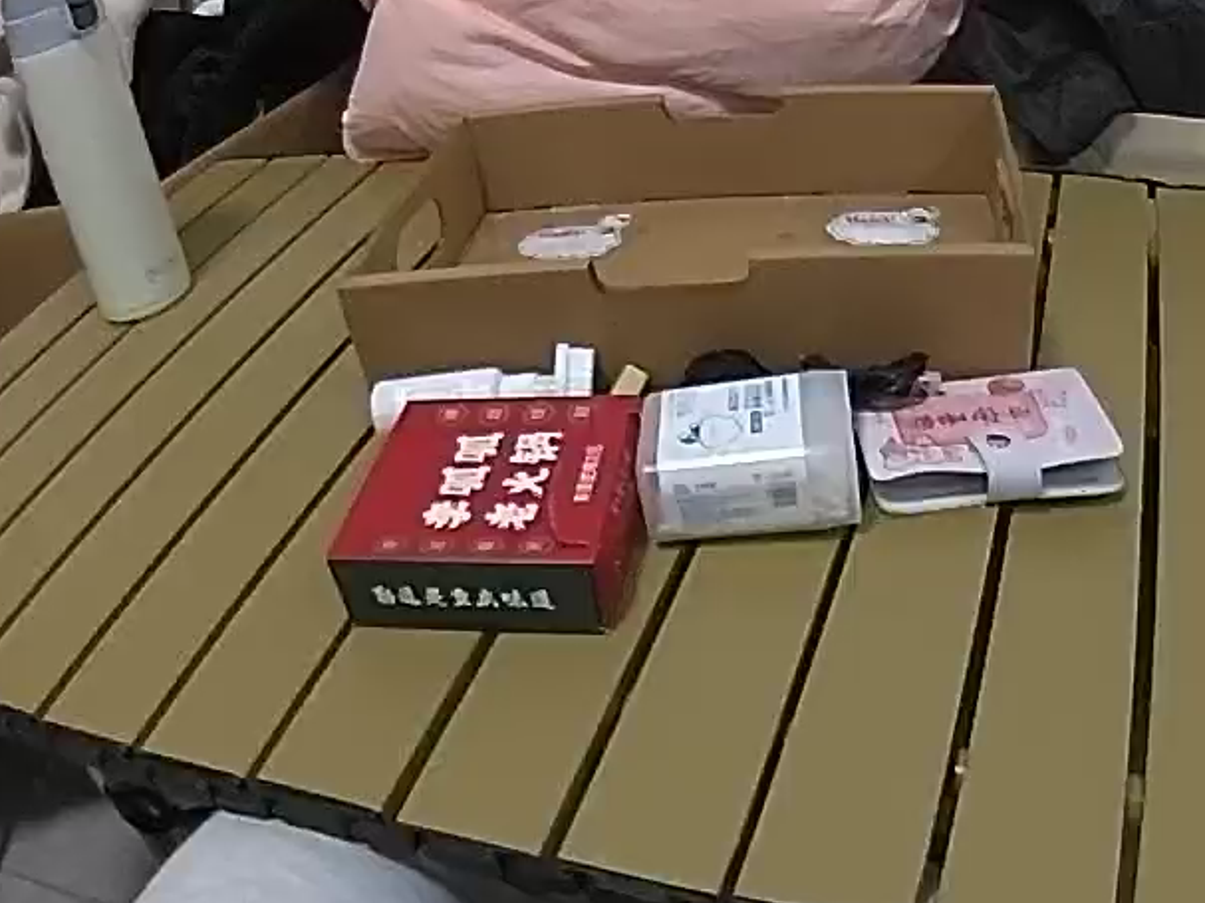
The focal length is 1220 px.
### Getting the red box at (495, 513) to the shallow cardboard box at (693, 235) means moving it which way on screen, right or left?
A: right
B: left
A

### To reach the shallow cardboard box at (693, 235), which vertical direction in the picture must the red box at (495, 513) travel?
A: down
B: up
B

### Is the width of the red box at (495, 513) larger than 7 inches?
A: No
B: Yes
A

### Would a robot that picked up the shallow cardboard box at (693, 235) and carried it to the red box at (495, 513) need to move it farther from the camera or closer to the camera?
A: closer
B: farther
A

